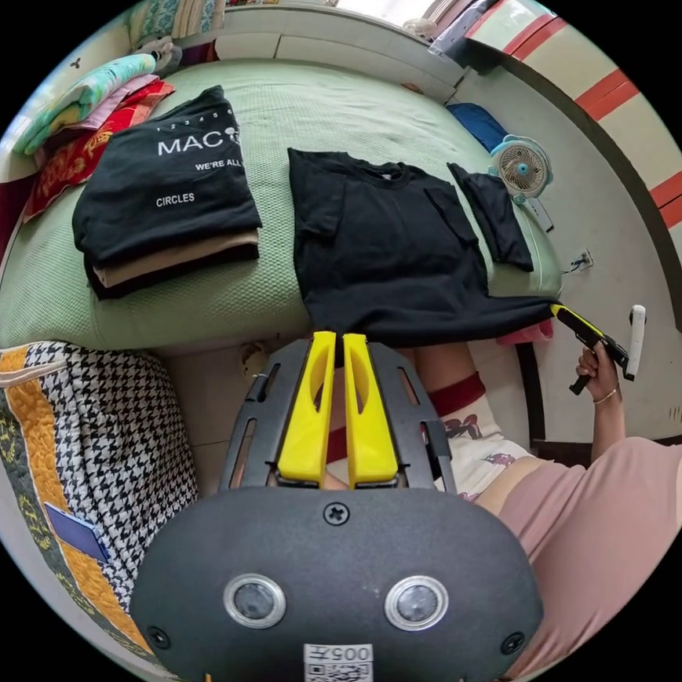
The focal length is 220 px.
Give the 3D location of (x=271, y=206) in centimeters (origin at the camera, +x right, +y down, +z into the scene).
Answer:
(-12.7, -24.8, 34.7)

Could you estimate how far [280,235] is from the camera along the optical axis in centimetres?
34.7

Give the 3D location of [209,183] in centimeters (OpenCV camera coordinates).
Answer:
(-19.3, -23.5, 24.1)

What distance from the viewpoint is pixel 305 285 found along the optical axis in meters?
0.348

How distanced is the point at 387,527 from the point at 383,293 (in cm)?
36.3

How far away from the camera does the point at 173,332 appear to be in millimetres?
295

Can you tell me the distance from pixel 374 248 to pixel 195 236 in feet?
0.980

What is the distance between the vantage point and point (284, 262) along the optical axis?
0.344 meters

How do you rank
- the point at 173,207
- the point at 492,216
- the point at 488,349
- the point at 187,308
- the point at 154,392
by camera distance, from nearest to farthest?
the point at 173,207 < the point at 187,308 < the point at 154,392 < the point at 492,216 < the point at 488,349

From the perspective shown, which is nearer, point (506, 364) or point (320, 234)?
point (320, 234)

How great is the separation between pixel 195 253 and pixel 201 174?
12.8 centimetres

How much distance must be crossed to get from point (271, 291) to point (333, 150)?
0.405 m

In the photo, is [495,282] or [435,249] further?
[495,282]

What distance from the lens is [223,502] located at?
0.044m

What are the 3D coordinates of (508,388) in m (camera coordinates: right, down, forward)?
(1.015, 0.278, 1.079)

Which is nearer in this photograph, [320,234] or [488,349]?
[320,234]

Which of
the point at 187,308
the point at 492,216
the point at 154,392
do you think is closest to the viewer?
the point at 187,308

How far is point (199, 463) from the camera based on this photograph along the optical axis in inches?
22.79

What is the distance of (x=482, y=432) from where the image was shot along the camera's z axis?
342 mm

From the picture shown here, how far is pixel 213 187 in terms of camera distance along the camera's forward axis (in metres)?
0.246

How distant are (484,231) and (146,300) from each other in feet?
2.584

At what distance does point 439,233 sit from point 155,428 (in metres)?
0.822

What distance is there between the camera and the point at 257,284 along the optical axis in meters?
0.327
